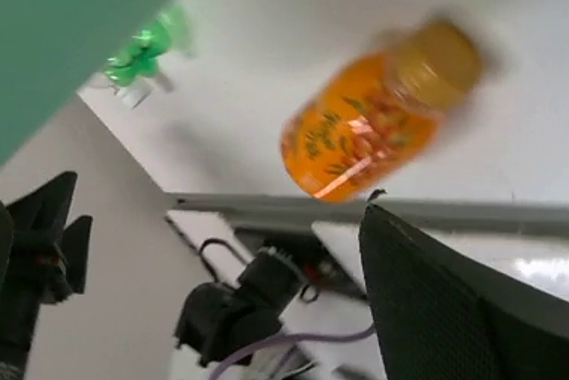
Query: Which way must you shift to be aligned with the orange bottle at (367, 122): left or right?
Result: right
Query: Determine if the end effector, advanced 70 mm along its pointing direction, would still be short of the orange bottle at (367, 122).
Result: yes
